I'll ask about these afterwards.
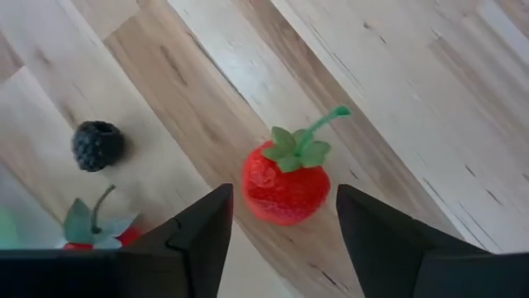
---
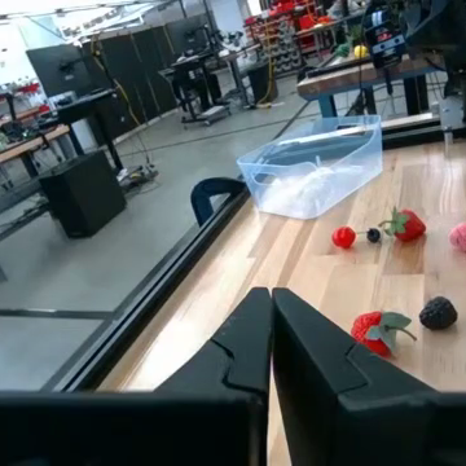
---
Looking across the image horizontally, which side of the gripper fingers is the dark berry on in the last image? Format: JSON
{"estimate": "right"}
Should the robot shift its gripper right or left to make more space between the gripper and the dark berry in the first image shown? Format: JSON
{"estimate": "right"}
